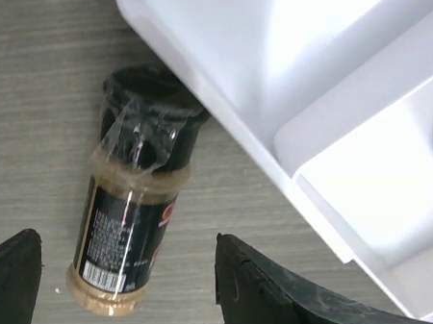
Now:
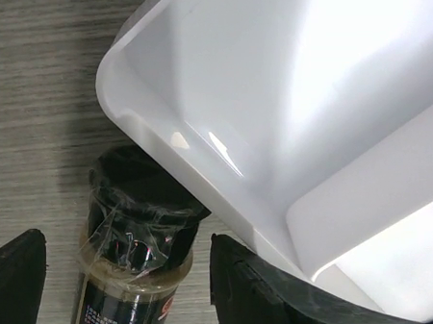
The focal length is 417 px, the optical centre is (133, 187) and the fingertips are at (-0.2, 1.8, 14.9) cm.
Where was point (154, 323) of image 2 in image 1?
[156, 230]
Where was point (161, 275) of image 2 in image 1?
[163, 177]
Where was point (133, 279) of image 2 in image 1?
[138, 177]
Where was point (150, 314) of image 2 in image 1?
[152, 219]
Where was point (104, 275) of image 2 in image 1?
[113, 176]
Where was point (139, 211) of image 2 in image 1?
[146, 108]
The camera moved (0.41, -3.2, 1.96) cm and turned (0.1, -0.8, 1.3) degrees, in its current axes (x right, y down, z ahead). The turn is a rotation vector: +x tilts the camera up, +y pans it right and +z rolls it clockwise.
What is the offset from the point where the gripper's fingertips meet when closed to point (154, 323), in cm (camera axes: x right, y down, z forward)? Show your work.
Match in image 1: (156, 230)
Lens distortion: small
With the camera's turn undone = (156, 230) rotated by (-0.1, 0.8, -1.3) degrees = (163, 230)
Parallax in y = 230 - 323 = -93 px
Pixels from centre = 230 - 187 = 43 px
Depth = (focal length * move down - pixels from centre * move ahead) / parallax = (417 * (-3.2) - 43 * 1.96) / (-93) = (-1334.4 - 84.28) / (-93) = -1418.68 / (-93) = 15.3 cm
Right of the camera = (x - centre x) * depth / focal length = (154 - 133) * 15.3 / 417 = 0.8 cm
Down from the camera = (y - centre y) * depth / focal length = (323 - 187) * 15.3 / 417 = 5.0 cm
Offset = (right, down, depth) - fingertips = (0.8, 5.0, 15.3) - (-0.2, 1.8, 14.9) = (1.0, 3.2, 0.4) cm
Is that point where the fingertips would close? no
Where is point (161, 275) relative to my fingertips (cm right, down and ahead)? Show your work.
Match in image 1: (163, 177)
Lens distortion: small
With the camera's turn undone = (163, 177) rotated by (-0.1, 0.8, -1.3) degrees = (169, 177)
Parallax in y = 177 - 275 = -98 px
Pixels from centre = 177 - 187 = -10 px
Depth = (focal length * move down - pixels from centre * move ahead) / parallax = (417 * (-3.2) - (-10) * 1.96) / (-98) = (-1334.4 - (-19.6)) / (-98) = -1314.8 / (-98) = 13.4 cm
Right of the camera = (x - centre x) * depth / focal length = (161 - 133) * 13.4 / 417 = 0.9 cm
Down from the camera = (y - centre y) * depth / focal length = (275 - 187) * 13.4 / 417 = 2.8 cm
Offset = (right, down, depth) - fingertips = (0.9, 2.8, 13.4) - (-0.2, 1.8, 14.9) = (1.1, 1.0, -1.5) cm
Is that point where the fingertips would close? yes
